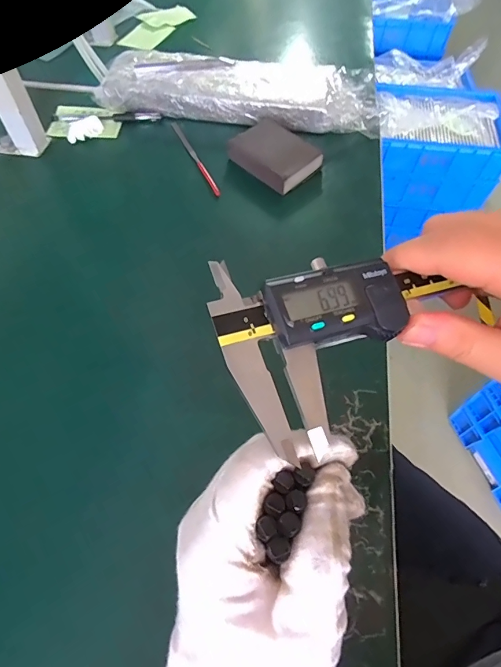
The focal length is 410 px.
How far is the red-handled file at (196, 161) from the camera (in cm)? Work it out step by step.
Opposite edges: (172, 121), (220, 196)
Actual size ≈ 11.3 cm
Size in the image = √((220 - 172)² + (196 - 121)²) = 89 px
Distance from the camera = focal length · actual size / size in the image = 410 · 11.3 / 89 = 52.1 cm
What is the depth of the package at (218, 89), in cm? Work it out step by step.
Opposite edges: (102, 80), (376, 103)
Actual size ≈ 36.8 cm
Size in the image = √((376 - 102)² + (103 - 80)²) = 275 px
Distance from the camera = focal length · actual size / size in the image = 410 · 36.8 / 275 = 54.9 cm
